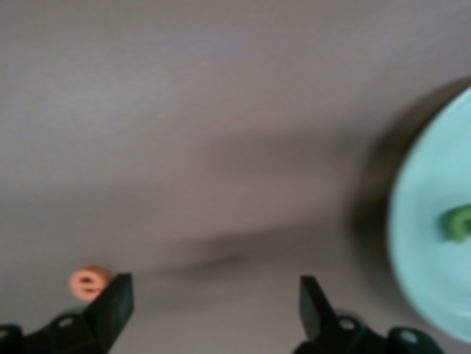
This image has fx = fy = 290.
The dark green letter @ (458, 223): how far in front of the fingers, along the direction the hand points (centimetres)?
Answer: 3 centimeters.
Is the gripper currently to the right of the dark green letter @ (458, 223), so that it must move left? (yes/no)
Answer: No.
